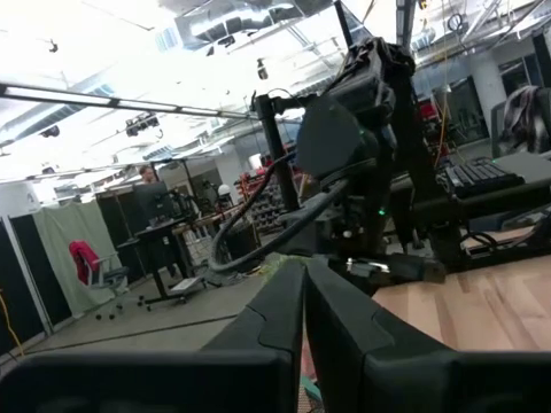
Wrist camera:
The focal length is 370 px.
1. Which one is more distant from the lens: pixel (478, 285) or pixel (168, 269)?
Pixel (168, 269) is more distant.
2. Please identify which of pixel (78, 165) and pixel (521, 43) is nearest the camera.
Pixel (521, 43) is nearer.
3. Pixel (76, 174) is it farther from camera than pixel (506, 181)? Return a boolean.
true
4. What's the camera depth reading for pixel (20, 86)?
Depth: 3.57 m.
